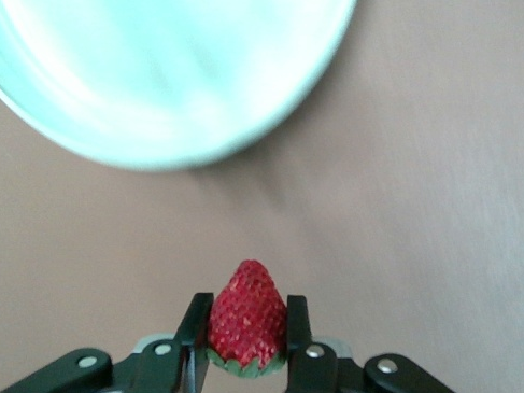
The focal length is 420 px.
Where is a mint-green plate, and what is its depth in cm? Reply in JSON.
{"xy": [154, 40], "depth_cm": 19.9}
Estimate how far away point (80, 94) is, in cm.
21.1
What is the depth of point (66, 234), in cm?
25.5
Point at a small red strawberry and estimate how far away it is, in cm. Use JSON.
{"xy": [246, 328], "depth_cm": 13.5}
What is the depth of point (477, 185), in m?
0.193
